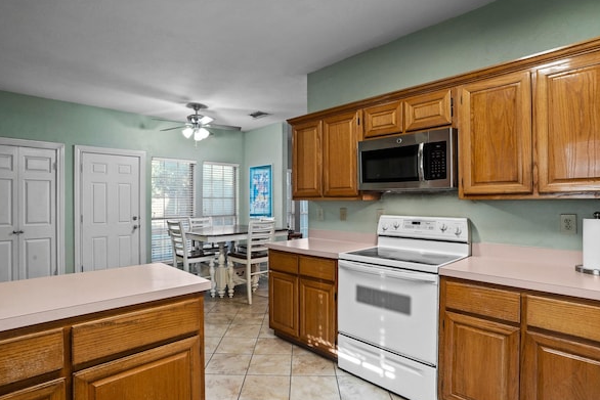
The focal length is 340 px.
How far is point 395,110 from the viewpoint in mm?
2582

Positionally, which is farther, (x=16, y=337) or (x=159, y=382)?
(x=159, y=382)

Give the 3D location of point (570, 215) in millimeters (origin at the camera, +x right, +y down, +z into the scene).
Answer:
(1582, 90, 2038)

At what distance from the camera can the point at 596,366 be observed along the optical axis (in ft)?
4.97

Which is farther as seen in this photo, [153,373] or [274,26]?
[274,26]

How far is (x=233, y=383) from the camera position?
232 centimetres

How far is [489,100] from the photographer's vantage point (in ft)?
6.91

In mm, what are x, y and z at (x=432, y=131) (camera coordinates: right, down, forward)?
(898, -465, 2345)

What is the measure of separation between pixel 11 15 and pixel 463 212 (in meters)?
3.58

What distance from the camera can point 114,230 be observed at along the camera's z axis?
4.96 metres

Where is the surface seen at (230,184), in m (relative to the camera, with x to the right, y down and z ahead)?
(-1.34, -0.30, 6.55)

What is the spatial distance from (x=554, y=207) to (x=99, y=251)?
5219mm

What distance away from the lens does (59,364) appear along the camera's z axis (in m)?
1.14

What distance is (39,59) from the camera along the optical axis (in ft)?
10.6

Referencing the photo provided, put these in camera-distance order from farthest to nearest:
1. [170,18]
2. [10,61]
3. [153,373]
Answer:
[10,61] → [170,18] → [153,373]

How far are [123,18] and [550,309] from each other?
3.23 metres

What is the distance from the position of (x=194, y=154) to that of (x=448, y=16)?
14.9ft

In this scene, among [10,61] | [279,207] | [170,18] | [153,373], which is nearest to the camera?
[153,373]

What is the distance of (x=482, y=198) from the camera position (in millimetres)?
2158

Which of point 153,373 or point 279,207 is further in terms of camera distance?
point 279,207

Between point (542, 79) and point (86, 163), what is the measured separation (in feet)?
16.9

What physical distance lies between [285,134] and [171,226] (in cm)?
252

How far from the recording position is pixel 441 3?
2.38 m
